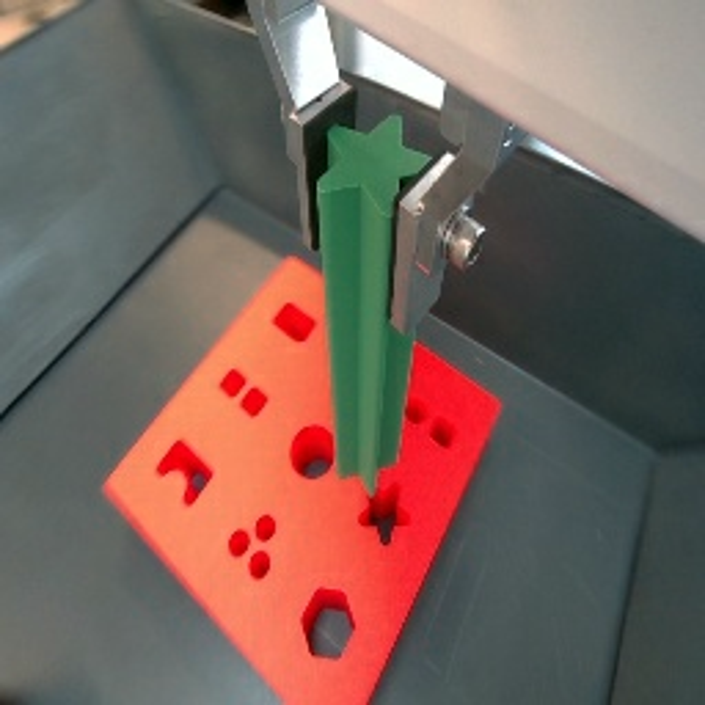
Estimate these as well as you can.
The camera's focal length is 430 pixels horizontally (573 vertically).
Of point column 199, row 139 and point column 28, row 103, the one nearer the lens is point column 28, row 103.
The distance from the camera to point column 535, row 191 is 0.326 m.
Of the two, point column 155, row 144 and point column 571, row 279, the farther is point column 155, row 144.
